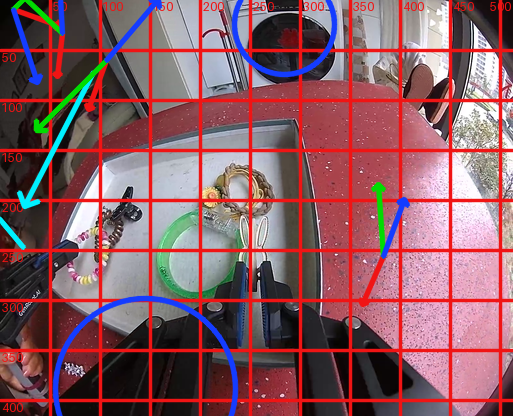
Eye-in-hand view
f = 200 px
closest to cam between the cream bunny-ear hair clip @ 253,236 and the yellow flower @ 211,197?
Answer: The cream bunny-ear hair clip
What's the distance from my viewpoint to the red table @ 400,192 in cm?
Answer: Roughly 15.7 cm
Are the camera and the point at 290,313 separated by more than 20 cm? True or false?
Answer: False
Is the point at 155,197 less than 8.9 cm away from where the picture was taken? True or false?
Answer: False
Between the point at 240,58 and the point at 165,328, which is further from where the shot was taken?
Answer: The point at 240,58
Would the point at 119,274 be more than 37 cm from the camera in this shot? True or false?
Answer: False
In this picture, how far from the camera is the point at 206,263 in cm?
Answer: Roughly 15.4 cm
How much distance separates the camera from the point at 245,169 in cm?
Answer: Roughly 18.5 cm
